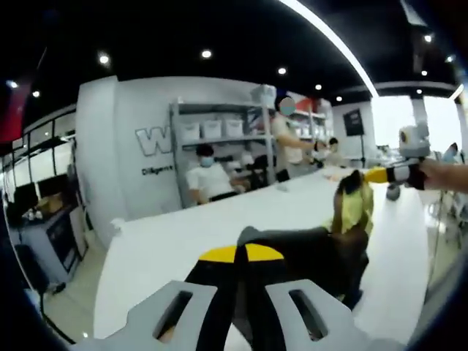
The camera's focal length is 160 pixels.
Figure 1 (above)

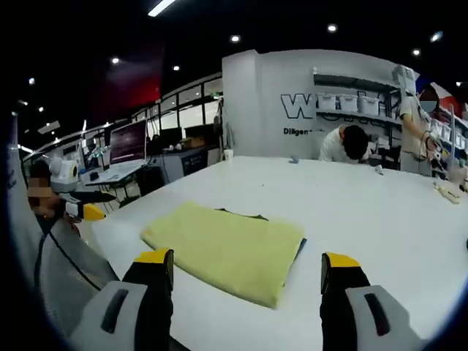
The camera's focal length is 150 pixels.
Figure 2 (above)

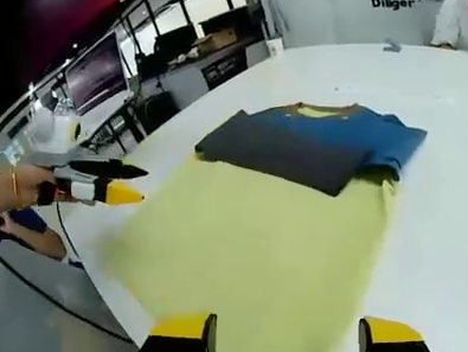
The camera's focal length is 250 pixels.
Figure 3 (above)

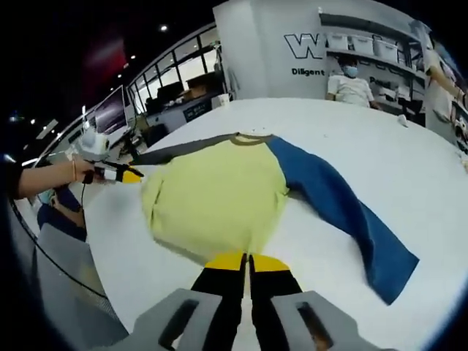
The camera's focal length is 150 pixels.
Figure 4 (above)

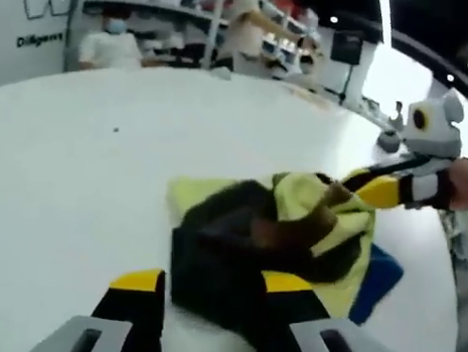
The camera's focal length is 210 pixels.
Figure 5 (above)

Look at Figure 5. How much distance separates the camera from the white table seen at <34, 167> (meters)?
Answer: 0.16
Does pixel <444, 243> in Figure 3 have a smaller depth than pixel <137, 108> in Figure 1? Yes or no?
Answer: yes
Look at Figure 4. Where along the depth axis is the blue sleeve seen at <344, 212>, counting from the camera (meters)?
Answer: 0.18
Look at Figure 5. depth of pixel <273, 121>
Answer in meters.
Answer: 0.52
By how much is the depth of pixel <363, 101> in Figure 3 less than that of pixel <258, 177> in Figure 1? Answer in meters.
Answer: 2.09
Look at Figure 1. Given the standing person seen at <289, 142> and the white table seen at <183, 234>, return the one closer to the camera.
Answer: white table
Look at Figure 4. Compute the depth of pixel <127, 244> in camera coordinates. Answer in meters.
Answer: 0.22
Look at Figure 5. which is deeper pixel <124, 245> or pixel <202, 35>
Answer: pixel <202, 35>
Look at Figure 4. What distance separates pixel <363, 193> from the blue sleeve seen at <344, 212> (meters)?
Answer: 0.08
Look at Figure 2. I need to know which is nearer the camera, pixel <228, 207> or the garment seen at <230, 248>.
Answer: garment seen at <230, 248>
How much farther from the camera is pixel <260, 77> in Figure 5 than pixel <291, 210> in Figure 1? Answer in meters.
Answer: 0.69
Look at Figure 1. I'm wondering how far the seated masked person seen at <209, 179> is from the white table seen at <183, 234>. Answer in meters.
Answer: 1.16
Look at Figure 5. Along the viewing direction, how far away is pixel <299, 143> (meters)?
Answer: 0.44
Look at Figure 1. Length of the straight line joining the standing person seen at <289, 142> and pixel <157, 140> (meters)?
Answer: 2.05
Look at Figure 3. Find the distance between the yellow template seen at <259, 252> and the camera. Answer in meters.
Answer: 0.24
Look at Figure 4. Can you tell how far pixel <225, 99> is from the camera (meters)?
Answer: 1.06
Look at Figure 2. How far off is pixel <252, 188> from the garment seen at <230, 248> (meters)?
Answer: 0.39
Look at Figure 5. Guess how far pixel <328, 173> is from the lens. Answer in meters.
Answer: 0.35
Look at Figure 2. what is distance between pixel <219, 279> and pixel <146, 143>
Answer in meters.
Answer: 0.80
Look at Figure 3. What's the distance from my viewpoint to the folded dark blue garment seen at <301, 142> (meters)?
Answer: 0.36
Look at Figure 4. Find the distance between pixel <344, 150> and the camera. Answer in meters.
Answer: 0.31
